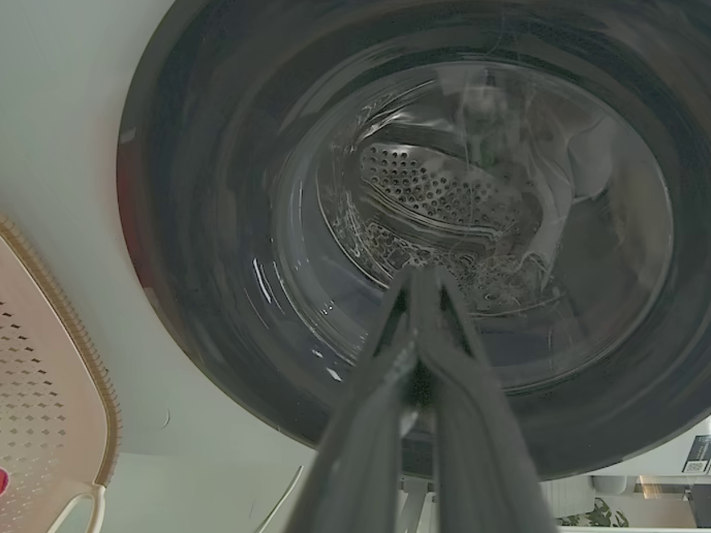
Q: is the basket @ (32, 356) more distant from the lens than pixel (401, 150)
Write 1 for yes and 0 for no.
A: 1
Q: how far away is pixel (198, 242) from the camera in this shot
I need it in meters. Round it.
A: 0.39
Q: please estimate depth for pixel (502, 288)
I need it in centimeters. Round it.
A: 43
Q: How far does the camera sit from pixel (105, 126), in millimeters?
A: 375
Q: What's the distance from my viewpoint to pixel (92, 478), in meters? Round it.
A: 0.49
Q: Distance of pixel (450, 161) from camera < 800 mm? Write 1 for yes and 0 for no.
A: 1
